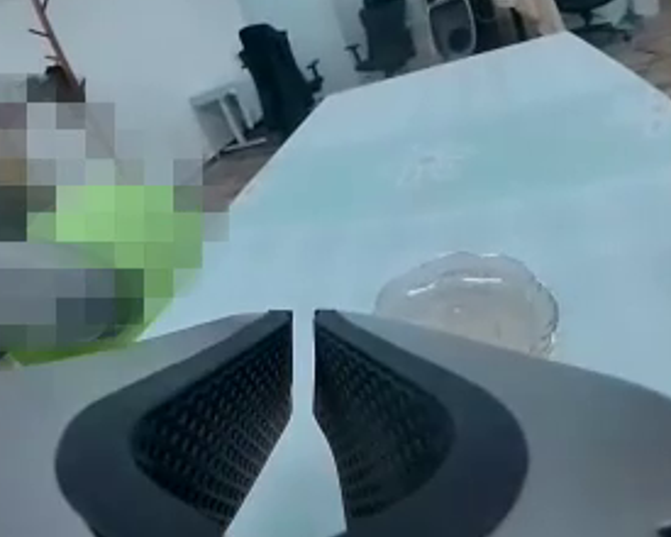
- Give me the depth of pixel (369, 13). Roughly is fine.
- 2.9 meters.
- Report the depth value at pixel (186, 59). Roughly is fine.
- 3.0 meters.
- What's the distance to pixel (518, 191) from the camera position? Roughly is fine.
- 0.4 meters.
- How far does pixel (335, 108) lie from the point of view of this shot? Roughly is fine.
- 1.0 meters.
- Which is the far one, pixel (174, 18) or pixel (481, 230)?
- Pixel (174, 18).
- Pixel (135, 76): less than 2 meters from camera? Return a boolean.
- False
